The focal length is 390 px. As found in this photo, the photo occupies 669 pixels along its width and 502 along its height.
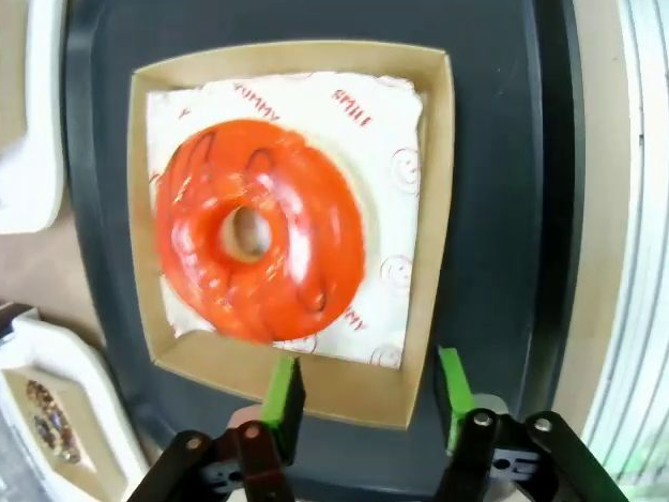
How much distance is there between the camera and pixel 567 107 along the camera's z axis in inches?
4.83

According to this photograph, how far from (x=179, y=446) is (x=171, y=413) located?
0.572 feet

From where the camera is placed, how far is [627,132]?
123mm

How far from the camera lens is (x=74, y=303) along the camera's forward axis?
0.813ft

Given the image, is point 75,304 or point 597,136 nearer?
point 597,136

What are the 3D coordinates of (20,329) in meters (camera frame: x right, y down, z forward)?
(-0.270, 0.066, 0.251)

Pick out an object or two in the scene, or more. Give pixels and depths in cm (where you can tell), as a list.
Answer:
- red glazed donut (258,230)
- black tray (499,157): 14.4 cm

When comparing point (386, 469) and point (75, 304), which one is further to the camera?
point (75, 304)

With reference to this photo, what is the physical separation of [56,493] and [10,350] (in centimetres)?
30.4

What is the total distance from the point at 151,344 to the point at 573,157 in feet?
0.69

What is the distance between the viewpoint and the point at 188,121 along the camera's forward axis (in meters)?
0.16

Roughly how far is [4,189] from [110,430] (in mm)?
223

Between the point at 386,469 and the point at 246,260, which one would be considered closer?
the point at 246,260

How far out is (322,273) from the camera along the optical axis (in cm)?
13.8

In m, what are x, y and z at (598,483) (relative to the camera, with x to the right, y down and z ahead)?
(0.061, 0.053, 0.063)

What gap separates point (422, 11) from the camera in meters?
0.14

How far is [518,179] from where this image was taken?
144 mm

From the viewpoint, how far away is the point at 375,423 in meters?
0.16
